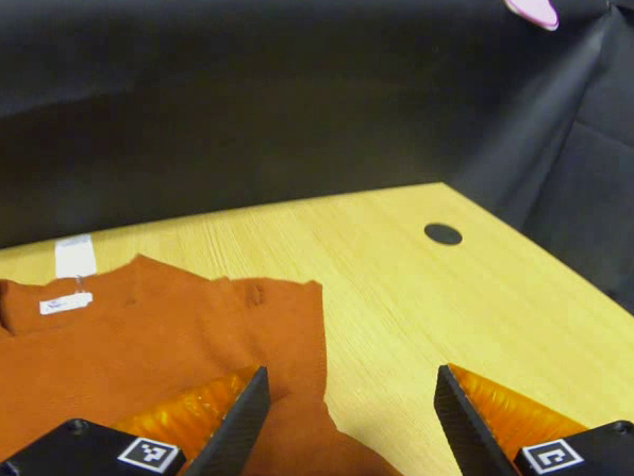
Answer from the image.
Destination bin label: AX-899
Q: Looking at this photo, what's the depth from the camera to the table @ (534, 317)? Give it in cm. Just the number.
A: 31.4
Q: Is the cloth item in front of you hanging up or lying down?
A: Lying down, spread out.
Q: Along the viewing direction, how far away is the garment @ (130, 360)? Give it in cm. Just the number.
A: 22.8
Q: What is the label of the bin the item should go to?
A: The destination bin label is AX-899.
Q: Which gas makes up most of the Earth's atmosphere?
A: Nitrogen.
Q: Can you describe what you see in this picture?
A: A rust-orange piece of clothing lies on a light wooden table with a dark backdrop behind it, and my two gripper fingers with orange pads are in the foreground.
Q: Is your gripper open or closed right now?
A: It's open.
